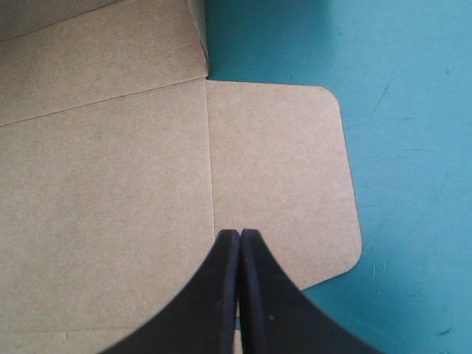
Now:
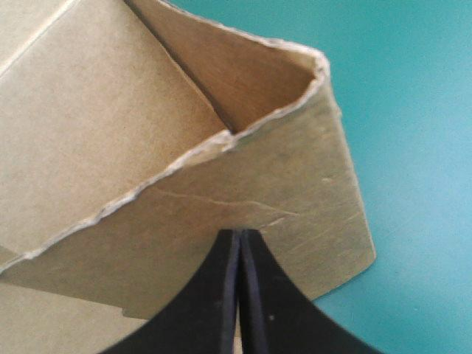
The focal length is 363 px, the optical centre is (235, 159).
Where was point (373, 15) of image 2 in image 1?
out of view
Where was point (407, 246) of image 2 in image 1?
out of view
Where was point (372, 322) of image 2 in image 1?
[357, 35]
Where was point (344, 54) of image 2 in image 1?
out of view
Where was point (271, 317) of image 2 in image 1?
on the gripper
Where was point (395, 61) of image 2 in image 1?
out of view
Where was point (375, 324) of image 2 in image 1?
[359, 35]
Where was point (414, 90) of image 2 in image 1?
out of view
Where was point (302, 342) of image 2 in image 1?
on the gripper
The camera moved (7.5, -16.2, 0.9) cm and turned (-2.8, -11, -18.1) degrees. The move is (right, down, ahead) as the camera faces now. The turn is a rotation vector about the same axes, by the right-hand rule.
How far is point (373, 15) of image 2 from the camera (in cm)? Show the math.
In image 1: out of view, so can't triangulate
Depth by eye ≈ 29.0 cm
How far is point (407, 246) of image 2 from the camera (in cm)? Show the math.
In image 1: out of view, so can't triangulate
Depth by eye ≈ 23.1 cm
